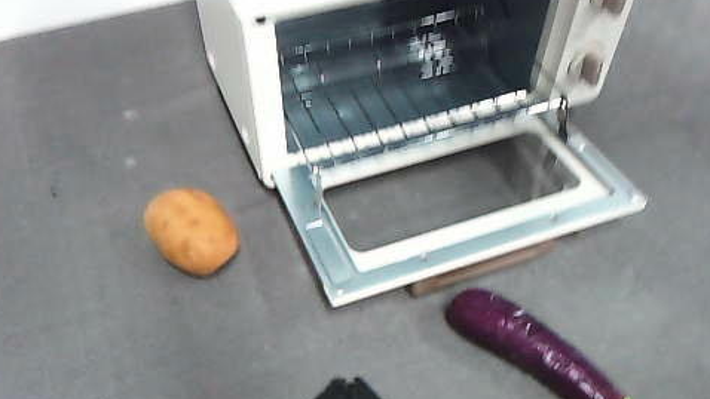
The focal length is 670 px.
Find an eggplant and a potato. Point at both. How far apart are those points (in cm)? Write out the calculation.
Eggplant: at (489, 319), depth ≈ 52.1 cm
Potato: at (192, 230), depth ≈ 55.1 cm
Difference in the image plane ≈ 24.7 cm
Depth difference = 55.1 − 52.1 = 3.0 cm
Total distance = √(difference in the image plane² + depth difference²) = √(24.7² + 3.0²) = 24.9 cm
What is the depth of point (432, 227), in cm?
62.0
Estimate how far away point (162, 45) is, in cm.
79.2
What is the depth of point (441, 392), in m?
0.519
